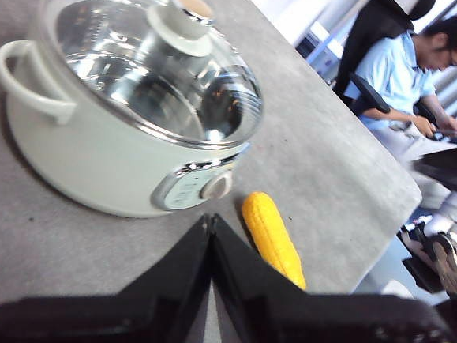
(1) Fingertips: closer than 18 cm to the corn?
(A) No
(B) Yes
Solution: (A)
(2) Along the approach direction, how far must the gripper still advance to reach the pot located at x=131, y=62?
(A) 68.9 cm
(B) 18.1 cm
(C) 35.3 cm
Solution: (C)
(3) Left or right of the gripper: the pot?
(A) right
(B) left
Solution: (B)
